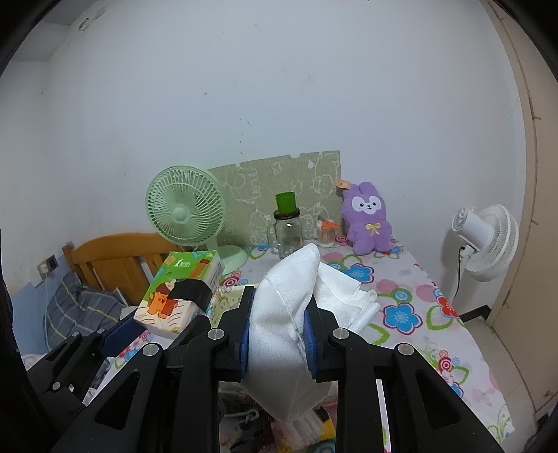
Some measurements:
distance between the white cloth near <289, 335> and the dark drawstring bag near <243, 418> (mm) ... 213
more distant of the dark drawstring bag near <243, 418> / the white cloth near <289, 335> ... dark drawstring bag
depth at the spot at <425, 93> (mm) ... 474
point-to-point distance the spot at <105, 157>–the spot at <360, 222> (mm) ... 983
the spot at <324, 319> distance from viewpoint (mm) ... 88
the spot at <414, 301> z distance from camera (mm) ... 360
